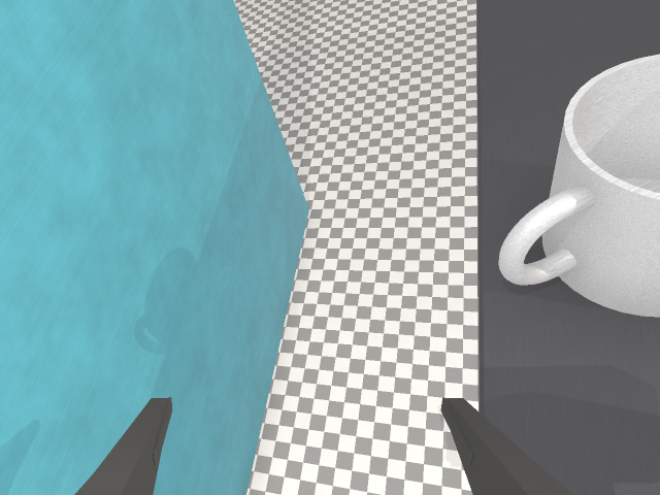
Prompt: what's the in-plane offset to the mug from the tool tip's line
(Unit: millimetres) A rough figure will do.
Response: 125 mm right / 30 mm up

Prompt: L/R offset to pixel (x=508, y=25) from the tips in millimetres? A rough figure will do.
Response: 168 mm right

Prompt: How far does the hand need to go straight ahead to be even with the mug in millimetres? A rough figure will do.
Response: 75 mm

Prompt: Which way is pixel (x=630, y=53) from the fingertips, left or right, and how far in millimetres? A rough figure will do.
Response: 222 mm right

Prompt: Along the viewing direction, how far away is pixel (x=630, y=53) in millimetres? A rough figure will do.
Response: 329 mm

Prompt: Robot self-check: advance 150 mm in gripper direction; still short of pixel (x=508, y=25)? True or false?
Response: true

